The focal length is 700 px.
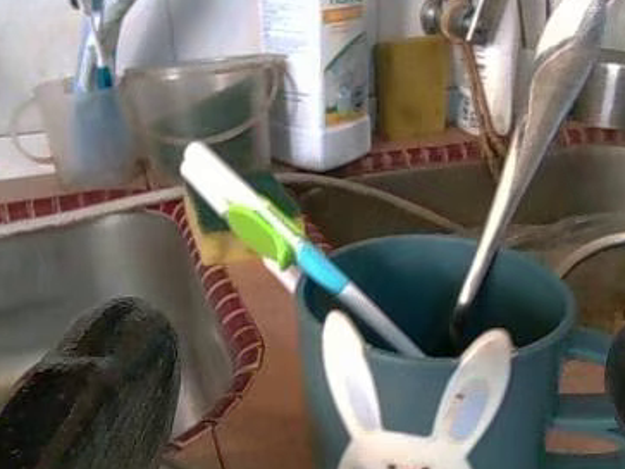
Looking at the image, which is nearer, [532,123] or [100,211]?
[532,123]

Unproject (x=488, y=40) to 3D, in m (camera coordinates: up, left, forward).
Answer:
(0.176, -0.160, 0.638)

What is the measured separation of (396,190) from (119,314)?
0.555 meters

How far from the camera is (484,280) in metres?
0.238

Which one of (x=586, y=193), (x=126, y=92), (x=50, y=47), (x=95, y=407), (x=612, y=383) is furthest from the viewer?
(x=586, y=193)

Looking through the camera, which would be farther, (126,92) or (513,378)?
(126,92)

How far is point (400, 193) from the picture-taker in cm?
64.0

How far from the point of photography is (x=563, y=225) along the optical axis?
0.660m

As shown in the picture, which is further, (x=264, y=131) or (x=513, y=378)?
(x=264, y=131)

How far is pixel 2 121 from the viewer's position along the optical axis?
1.991 feet

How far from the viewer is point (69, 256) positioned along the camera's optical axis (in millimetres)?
572

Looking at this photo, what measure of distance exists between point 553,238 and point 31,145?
18.97 inches

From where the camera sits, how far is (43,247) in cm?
56.4

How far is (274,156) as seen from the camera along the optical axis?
61.8cm

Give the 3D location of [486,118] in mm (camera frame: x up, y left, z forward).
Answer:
(111, -166, 665)

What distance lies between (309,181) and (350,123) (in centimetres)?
6.7

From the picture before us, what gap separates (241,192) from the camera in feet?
0.713

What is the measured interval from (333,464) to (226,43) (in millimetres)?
495

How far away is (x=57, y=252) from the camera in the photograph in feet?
1.868

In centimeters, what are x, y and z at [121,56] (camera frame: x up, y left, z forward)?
(15.2, 16.3, 61.4)

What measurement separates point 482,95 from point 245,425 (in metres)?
0.461

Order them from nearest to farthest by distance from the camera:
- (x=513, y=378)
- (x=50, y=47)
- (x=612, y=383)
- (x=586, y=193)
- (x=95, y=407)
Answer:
1. (x=95, y=407)
2. (x=612, y=383)
3. (x=513, y=378)
4. (x=50, y=47)
5. (x=586, y=193)
